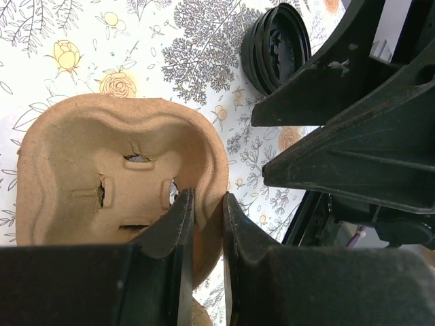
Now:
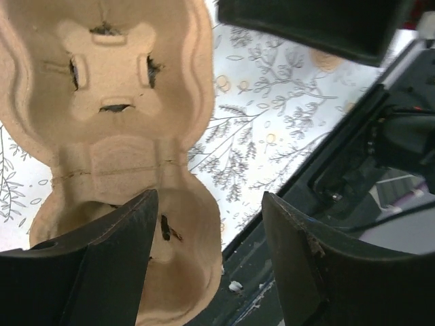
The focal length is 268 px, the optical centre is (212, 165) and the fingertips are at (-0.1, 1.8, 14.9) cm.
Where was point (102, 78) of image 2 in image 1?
[126, 198]
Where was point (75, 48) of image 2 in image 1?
[107, 171]
